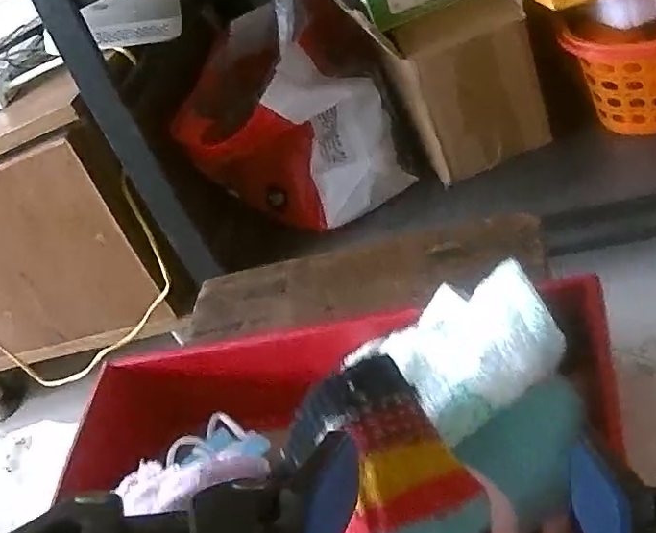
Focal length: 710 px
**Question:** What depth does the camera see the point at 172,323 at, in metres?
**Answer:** It's roughly 0.761 m from the lens.

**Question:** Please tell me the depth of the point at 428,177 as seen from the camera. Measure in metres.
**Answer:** 0.759 m, roughly.

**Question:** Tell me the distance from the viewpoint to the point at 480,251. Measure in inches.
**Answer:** Its depth is about 19.2 in.

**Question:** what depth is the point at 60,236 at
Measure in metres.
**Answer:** 0.706 m or so.

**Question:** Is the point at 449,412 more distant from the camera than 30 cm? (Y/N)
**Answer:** N

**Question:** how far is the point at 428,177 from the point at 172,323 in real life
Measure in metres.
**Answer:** About 0.316 m.

